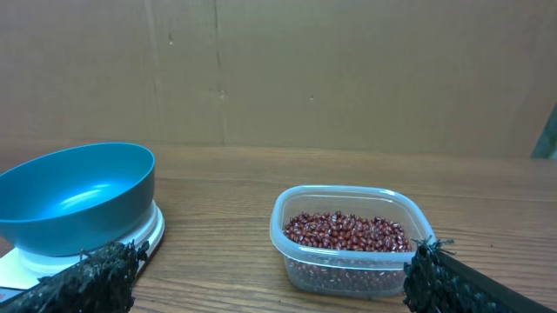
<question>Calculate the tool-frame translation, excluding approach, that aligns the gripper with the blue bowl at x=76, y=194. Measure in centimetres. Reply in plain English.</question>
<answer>It's 27.0 cm to the left and 13.3 cm down.</answer>
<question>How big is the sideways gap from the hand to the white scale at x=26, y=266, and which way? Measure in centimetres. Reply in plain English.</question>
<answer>Maybe 25.6 cm to the left.</answer>
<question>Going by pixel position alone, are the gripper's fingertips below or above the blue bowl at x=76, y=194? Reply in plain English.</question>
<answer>In the picture, the gripper's fingertips are below the blue bowl at x=76, y=194.</answer>
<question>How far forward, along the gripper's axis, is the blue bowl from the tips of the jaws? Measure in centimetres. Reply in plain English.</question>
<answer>I'd say 24.6 cm.</answer>
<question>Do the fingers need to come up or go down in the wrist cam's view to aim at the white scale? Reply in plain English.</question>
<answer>Direction: down.</answer>
